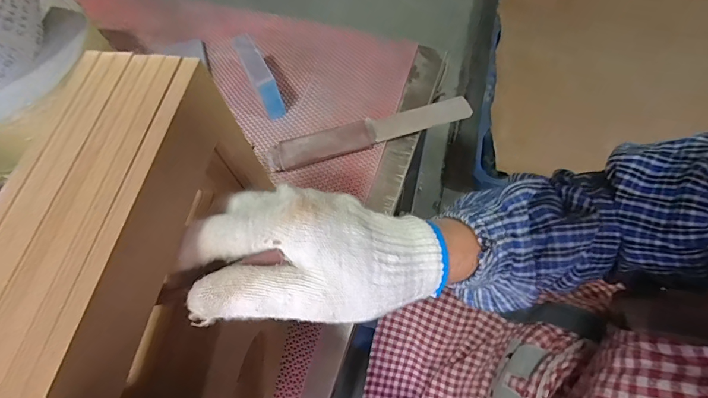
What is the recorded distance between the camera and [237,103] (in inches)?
21.63

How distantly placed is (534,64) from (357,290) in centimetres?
164.8

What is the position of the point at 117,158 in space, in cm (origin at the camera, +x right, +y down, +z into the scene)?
(-10.6, -1.8, 16.7)

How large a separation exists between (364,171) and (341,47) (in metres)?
0.229

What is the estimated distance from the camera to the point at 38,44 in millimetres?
450

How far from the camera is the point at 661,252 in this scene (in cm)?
23.6

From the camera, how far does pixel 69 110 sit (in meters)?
0.181

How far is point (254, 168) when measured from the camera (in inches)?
9.85

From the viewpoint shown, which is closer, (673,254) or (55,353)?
(55,353)

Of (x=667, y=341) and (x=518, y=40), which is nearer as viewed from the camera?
(x=667, y=341)

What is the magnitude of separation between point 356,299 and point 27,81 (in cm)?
48.0

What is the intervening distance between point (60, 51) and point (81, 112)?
14.36 inches

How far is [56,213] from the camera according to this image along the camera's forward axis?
15.5 cm

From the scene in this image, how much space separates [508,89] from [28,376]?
1783mm

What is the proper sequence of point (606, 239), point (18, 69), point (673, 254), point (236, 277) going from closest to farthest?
point (236, 277) < point (673, 254) < point (606, 239) < point (18, 69)

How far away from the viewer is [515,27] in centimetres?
132.9

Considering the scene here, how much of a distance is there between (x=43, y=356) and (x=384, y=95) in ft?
1.567

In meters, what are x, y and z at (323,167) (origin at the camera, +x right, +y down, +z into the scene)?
(-0.040, -0.042, 0.489)

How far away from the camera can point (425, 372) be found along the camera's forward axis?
490 millimetres

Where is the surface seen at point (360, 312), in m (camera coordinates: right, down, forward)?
(0.004, 0.059, 0.193)

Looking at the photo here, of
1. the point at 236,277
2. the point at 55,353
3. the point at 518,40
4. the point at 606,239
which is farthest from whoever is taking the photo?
the point at 518,40

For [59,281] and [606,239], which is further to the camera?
[606,239]

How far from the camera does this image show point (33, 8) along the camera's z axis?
42.0cm
